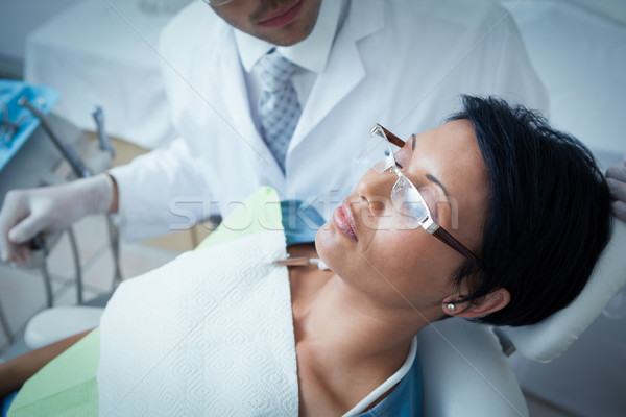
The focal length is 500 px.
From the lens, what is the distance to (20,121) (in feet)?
3.89

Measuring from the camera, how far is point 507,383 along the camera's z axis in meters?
0.74

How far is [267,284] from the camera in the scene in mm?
926

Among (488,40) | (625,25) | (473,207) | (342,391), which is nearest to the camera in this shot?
(473,207)

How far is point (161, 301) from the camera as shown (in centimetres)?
89

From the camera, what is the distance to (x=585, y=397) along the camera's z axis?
127cm

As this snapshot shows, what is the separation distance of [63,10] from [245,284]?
5.62 ft

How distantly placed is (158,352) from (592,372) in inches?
40.5

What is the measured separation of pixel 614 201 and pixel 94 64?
5.98 feet

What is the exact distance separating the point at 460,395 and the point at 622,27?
119 cm

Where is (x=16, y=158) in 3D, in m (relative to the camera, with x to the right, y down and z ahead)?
(-0.68, -0.11, 1.15)

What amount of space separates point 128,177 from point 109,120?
3.06 ft

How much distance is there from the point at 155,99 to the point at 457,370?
60.9 inches

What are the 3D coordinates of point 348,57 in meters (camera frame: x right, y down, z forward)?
(0.07, -0.31, 1.05)

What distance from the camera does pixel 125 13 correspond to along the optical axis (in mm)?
1892

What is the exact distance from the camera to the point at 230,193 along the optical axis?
1.26 m

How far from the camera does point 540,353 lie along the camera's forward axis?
75 centimetres

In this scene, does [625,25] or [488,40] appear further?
[625,25]

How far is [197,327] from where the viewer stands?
869mm

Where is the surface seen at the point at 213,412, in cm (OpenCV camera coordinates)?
(-16, 32, 78)

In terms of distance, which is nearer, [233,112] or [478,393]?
[478,393]

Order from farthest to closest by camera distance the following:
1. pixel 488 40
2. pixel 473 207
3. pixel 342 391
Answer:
pixel 488 40 > pixel 342 391 > pixel 473 207

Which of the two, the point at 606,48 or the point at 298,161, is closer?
the point at 298,161
